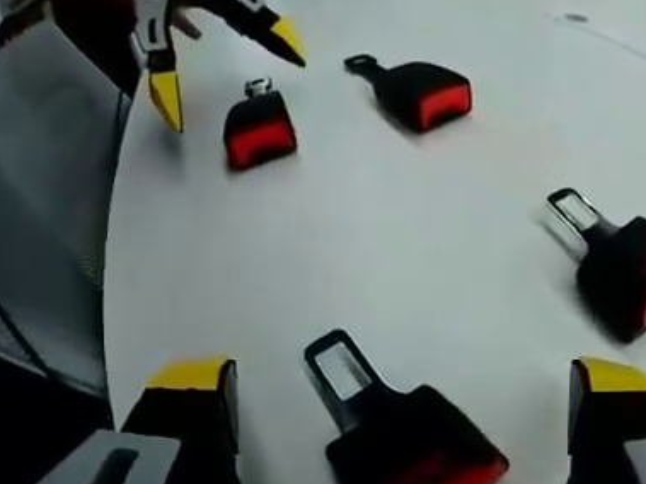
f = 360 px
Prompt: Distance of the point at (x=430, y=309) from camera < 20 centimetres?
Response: yes

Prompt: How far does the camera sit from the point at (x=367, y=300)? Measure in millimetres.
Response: 171 millimetres

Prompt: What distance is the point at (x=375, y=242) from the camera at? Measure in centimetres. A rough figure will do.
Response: 19 centimetres

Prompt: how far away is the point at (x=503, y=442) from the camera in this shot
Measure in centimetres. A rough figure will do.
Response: 11 centimetres

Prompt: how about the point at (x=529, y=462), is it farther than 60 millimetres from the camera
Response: yes

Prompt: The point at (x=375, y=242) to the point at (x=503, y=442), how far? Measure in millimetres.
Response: 119 millimetres

